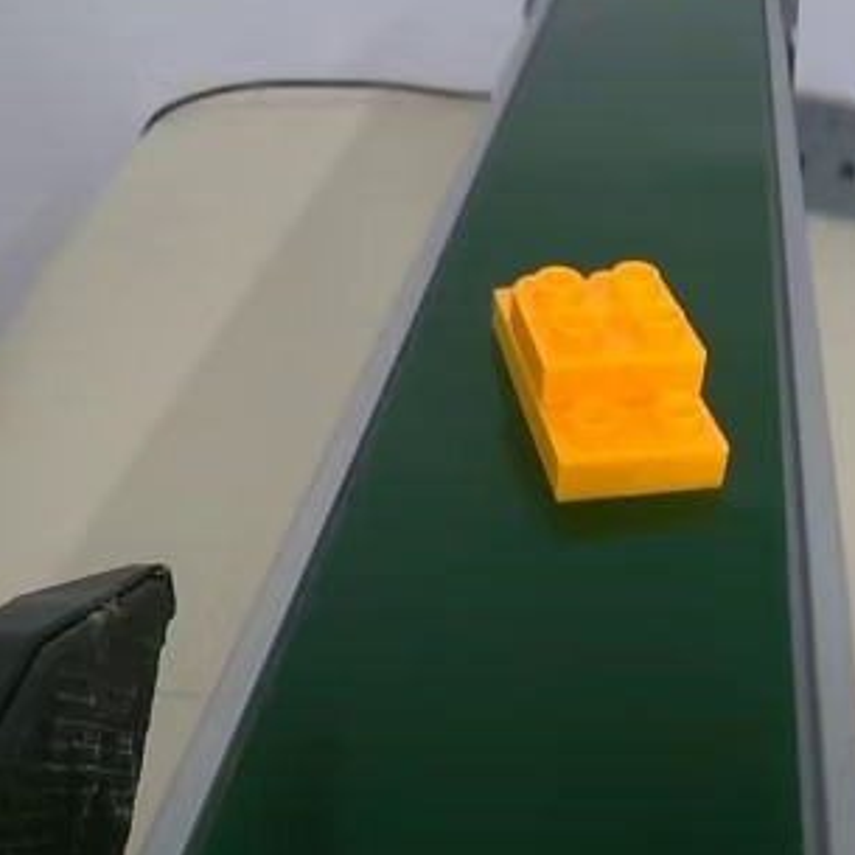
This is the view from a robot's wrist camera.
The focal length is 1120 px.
Moving the block at (x=629, y=435) away from the photo's centre by pulling: which side is the puller on, left or right? Answer: right
Suppose the right side of the image were blacked out. Would the block at (x=629, y=435) be hidden? Answer: yes
